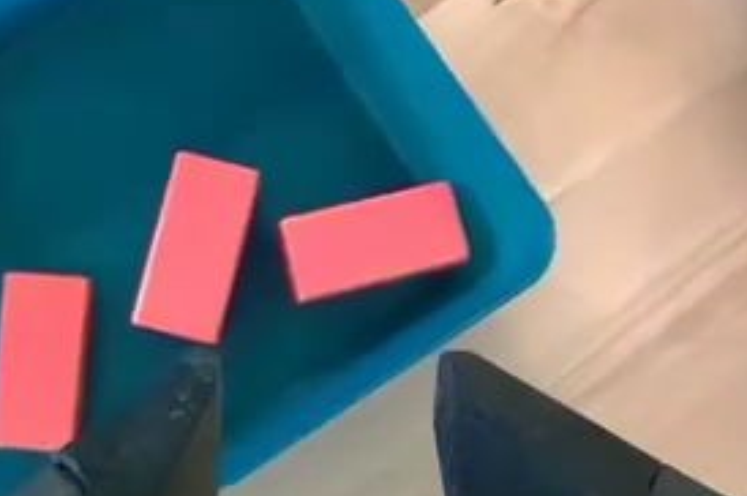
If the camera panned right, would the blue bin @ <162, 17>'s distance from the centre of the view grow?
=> yes
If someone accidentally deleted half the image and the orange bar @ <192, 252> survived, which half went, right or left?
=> right
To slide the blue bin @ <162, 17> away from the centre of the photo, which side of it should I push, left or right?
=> right
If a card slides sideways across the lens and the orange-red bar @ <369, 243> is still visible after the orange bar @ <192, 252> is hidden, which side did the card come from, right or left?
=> left
